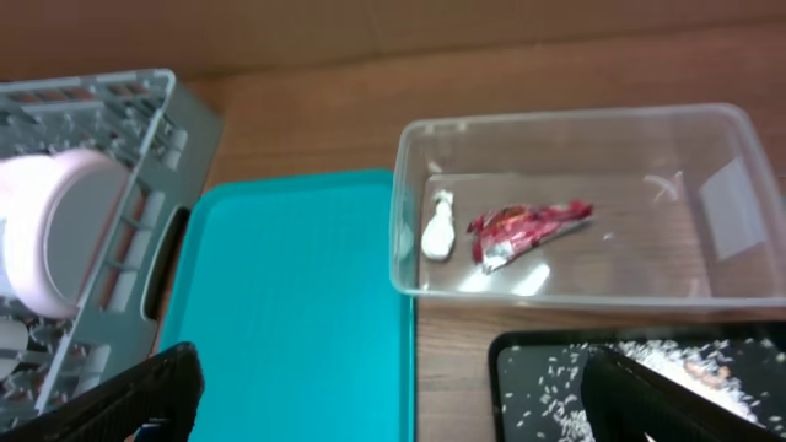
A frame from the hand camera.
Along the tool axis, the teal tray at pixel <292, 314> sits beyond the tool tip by 0.303 meters.
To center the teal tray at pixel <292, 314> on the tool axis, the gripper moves 0.115 meters left and 0.223 meters down.
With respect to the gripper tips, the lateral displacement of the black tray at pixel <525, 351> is 0.134 meters right.
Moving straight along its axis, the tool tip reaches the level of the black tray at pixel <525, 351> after 0.236 meters.
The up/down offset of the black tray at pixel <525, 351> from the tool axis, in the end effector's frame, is 0.214 meters down.
